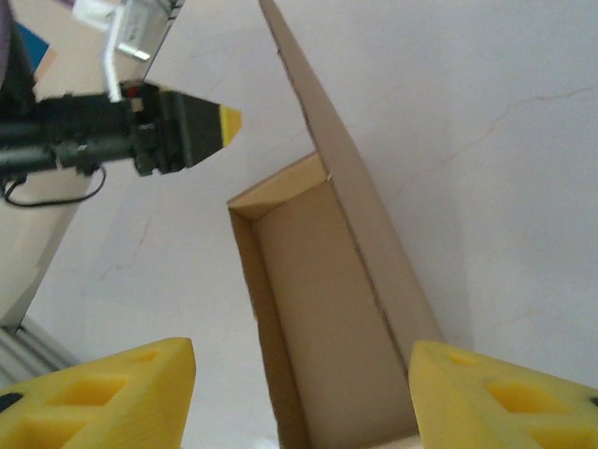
Give the depth of the tray at column 318, row 310 relative to the camera. (in mm) Tell me briefly. -> 391 millimeters, roughly.
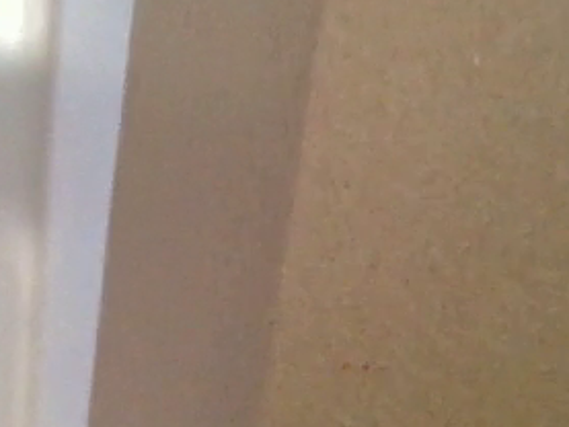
Give the depth of point column 118, row 29 relative to the camera. (in mm) Tell me briefly. -> 584 millimeters, roughly.
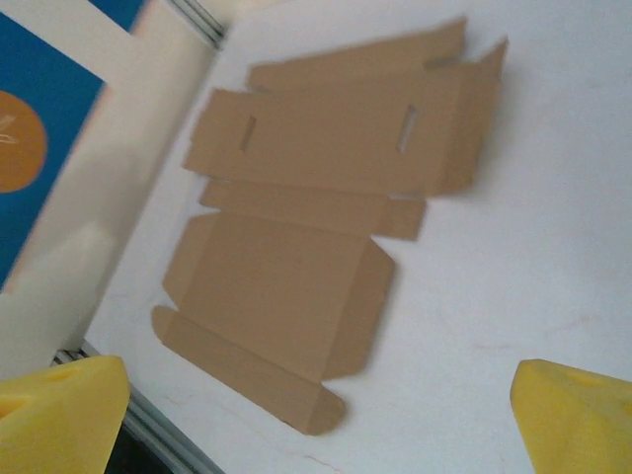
Give the depth of the whole paper box at column 316, row 197 relative to the camera. (in mm) Tell me briefly. -> 485 millimeters, roughly.
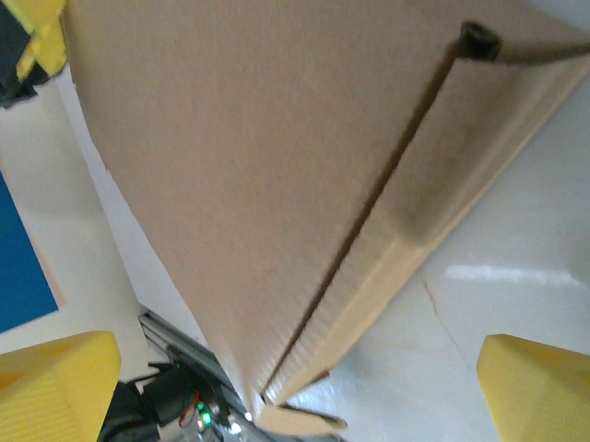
Give the depth of point column 331, row 384 relative to the camera. (in mm) Tell me briefly. -> 224 millimeters, roughly.
